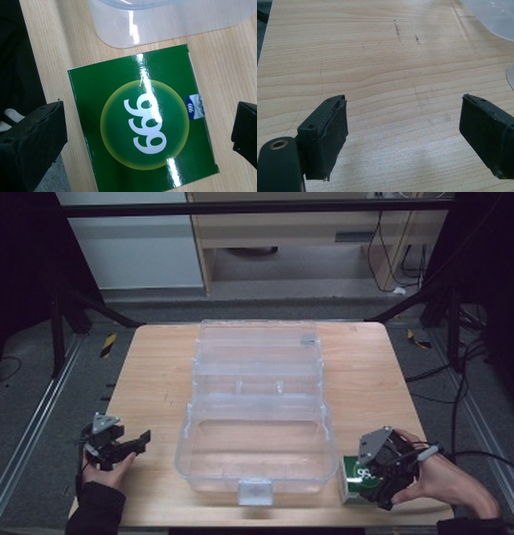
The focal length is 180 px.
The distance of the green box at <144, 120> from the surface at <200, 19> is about 14.7 centimetres.
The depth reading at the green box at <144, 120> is 10.5 centimetres.
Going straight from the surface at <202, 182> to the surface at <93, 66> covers 17.3 centimetres.
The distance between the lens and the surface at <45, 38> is 17.2 centimetres.
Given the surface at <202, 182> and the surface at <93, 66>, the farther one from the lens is the surface at <202, 182>.
